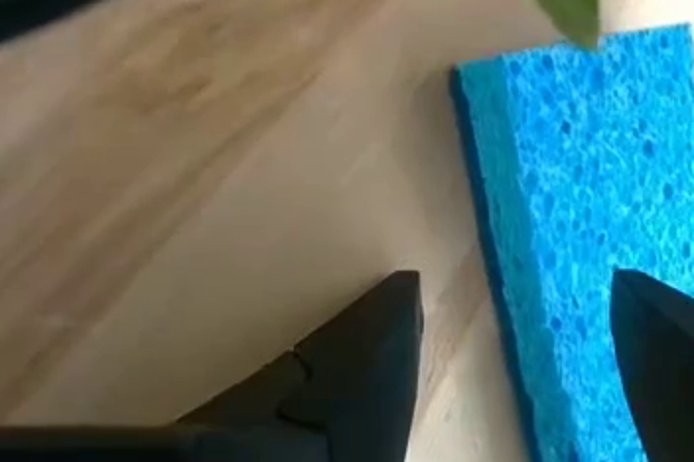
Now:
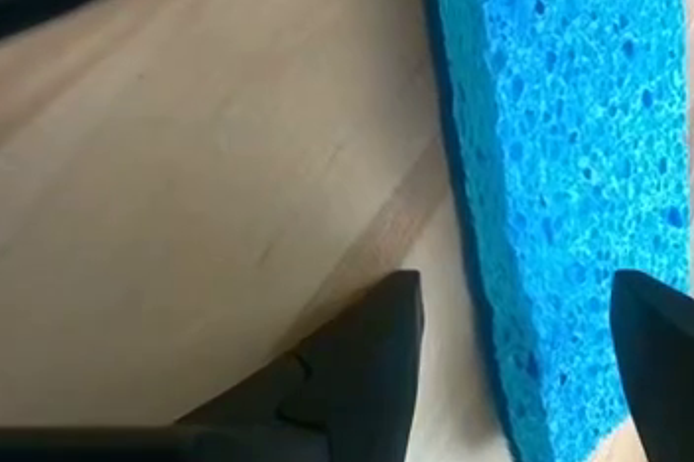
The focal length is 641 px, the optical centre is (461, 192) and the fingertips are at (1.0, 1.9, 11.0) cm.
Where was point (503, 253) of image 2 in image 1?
[541, 352]
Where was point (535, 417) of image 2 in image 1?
out of view
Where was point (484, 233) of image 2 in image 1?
[522, 333]
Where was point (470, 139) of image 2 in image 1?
[506, 247]
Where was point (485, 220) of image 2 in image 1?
[523, 321]
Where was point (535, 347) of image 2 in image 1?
[575, 439]
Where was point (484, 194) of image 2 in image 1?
[521, 298]
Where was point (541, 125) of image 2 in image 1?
[571, 233]
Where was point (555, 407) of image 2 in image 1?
out of view
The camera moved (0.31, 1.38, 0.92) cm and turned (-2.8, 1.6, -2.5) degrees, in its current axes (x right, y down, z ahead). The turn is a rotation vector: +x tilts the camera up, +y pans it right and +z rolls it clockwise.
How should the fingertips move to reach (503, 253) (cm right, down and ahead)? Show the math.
In image 1: (541, 352)
Lens distortion: small
Without the rotation = (541, 352) rotated by (2.8, -1.6, 2.5) degrees = (516, 322)
Shift in y = 322 - 253 = 69 px
Pixels from centre = 322 - 192 = 130 px
Depth = (focal length * move down - pixels from centre * move ahead) / shift = (641 * 1.38 - 130 * 0.92) / 69 = (884.58 - 119.6) / 69 = 764.98 / 69 = 11.1 cm
Right of the camera = (x - centre x) * depth / focal length = (503 - 461) * 11.1 / 641 = 0.7 cm
Down from the camera = (y - centre y) * depth / focal length = (253 - 192) * 11.1 / 641 = 1.1 cm
Offset = (right, down, depth) - fingertips = (0.7, 1.1, 11.1) - (1.0, 1.9, 11.0) = (-0.3, -0.8, 0.1) cm
Between the fingers? yes
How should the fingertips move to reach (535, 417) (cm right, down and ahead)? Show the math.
In image 1: out of view, so can't triangulate
Estimated depth ~ 12.0 cm
Right of the camera = (x - centre x) * depth / focal length = (535 - 461) * 12.0 / 641 = 1.4 cm
Down from the camera = (y - centre y) * depth / focal length = (417 - 192) * 12.0 / 641 = 4.2 cm
Offset = (right, down, depth) - fingertips = (1.4, 4.2, 12.0) - (1.0, 1.9, 11.0) = (0.4, 2.3, 1.0) cm
Between the fingers? no
